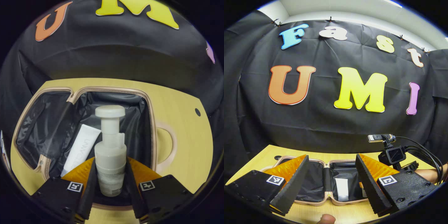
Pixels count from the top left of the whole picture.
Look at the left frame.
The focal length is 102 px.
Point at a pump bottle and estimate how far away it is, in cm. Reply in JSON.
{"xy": [110, 155], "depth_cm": 9.7}
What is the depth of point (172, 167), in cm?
23.3
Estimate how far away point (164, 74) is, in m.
0.468
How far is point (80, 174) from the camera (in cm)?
9.0
